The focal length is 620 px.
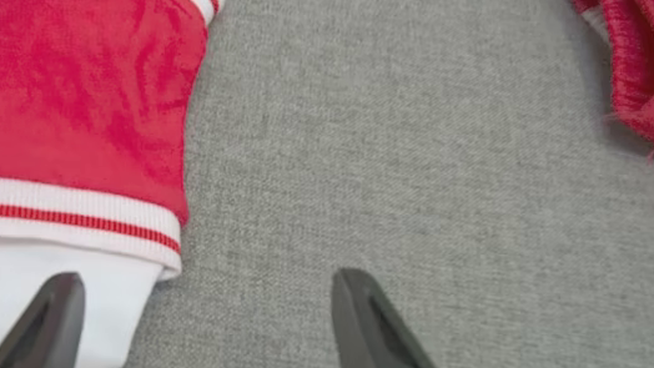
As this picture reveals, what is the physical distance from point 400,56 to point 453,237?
0.061m

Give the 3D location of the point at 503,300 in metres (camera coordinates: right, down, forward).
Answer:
(0.042, 0.029, 0.160)

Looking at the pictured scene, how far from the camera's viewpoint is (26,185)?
0.419 feet

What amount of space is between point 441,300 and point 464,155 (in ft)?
0.150

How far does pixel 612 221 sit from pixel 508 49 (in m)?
0.063

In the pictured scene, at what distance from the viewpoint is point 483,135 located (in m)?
0.188

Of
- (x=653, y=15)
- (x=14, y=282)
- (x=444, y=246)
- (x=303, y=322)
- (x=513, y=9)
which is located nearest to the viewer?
(x=14, y=282)

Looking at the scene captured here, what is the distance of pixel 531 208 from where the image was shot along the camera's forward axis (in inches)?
7.01

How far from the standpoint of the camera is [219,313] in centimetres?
13.4

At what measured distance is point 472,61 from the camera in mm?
204

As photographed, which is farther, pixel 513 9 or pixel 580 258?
pixel 513 9

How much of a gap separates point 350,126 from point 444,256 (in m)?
0.043

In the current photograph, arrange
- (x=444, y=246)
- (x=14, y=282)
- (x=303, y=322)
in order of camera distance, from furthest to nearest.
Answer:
(x=444, y=246) > (x=303, y=322) > (x=14, y=282)

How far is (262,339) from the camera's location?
0.134m

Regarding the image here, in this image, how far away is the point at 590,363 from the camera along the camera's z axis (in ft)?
0.522

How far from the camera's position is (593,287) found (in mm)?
171

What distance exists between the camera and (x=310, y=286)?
145 mm

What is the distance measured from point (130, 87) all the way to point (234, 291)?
2.27 inches

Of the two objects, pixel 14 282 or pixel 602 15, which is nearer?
pixel 14 282

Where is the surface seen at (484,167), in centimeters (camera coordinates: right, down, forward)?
(4.2, -0.4, 18.1)

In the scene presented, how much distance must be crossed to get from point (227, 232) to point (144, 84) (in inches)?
1.72

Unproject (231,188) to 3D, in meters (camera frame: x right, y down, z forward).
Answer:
(-0.024, 0.001, 0.152)
